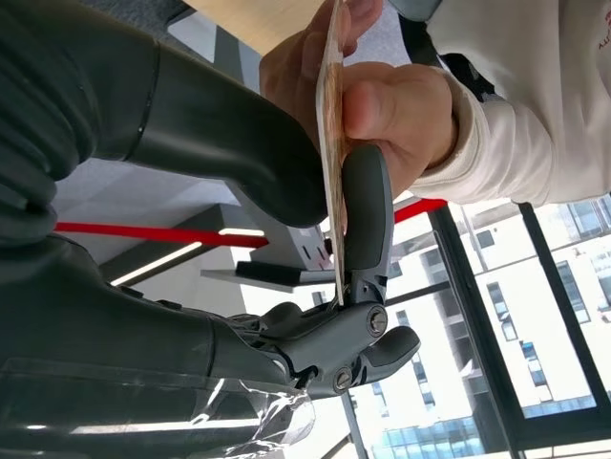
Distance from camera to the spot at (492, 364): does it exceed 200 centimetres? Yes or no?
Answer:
Yes
